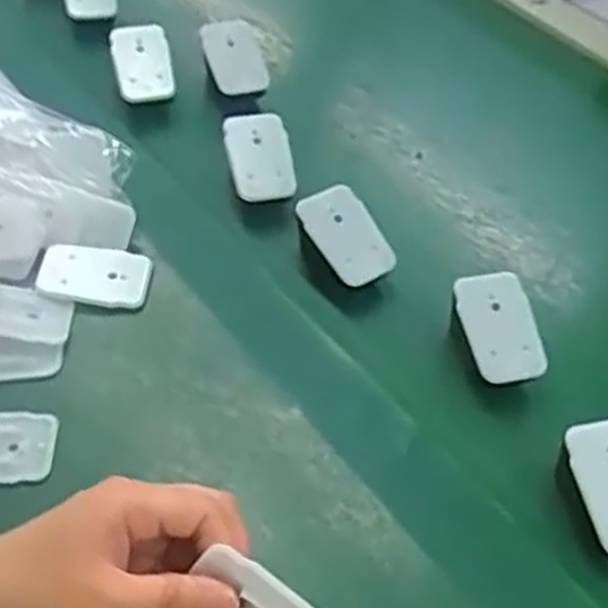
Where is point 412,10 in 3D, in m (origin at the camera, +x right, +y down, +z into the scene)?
(0.106, -0.286, 0.881)

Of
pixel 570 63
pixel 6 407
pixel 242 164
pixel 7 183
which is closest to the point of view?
pixel 6 407

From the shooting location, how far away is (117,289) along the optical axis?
21.74 inches

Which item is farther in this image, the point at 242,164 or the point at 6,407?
the point at 242,164

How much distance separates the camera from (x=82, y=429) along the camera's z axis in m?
0.506

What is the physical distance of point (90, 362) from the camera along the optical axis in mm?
528

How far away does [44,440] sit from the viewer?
48.1 centimetres

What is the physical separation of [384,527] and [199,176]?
28.9cm

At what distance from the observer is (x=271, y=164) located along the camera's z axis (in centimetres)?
61.6

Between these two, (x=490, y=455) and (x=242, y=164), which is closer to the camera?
(x=490, y=455)

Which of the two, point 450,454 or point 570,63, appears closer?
point 450,454

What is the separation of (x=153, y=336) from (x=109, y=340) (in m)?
0.027

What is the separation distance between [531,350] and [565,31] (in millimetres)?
402

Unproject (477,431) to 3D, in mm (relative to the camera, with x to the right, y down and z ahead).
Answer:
(100, 74, 515)

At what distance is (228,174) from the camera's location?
626 millimetres

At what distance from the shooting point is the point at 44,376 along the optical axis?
51.7 centimetres

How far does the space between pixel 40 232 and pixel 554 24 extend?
20.06 inches

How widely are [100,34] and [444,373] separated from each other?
0.405 meters

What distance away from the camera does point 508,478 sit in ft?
1.630

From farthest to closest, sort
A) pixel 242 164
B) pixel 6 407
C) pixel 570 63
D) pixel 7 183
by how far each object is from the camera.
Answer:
pixel 570 63 > pixel 242 164 > pixel 7 183 > pixel 6 407

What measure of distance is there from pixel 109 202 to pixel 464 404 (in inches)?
10.19

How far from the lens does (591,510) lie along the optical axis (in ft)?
1.506

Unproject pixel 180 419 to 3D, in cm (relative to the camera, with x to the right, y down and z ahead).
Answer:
(-7.2, 6.8, 51.6)
